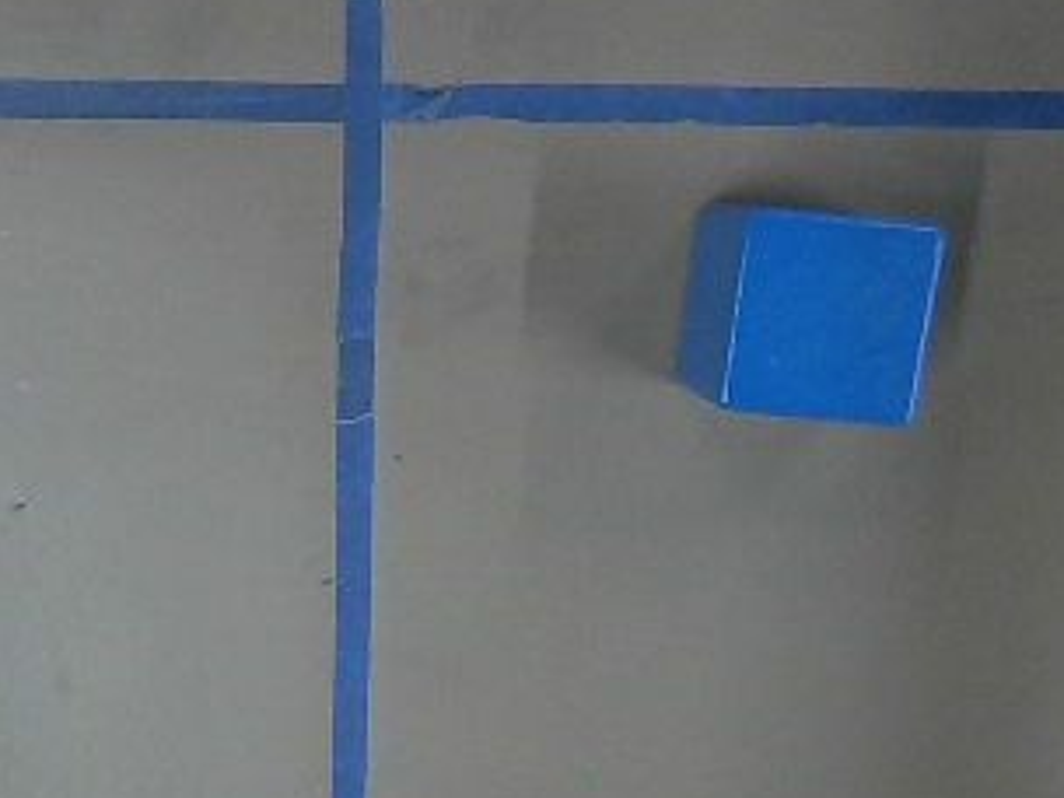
the blue block how wide
Measure in centimetres. Answer in JSON.
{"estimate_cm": 6.3}

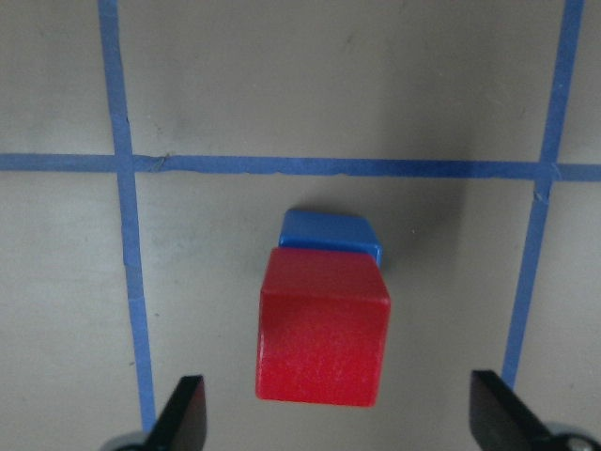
the red block at (324,314) how wide
Measure in centimetres. Answer in JSON.
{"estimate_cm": 4.9}

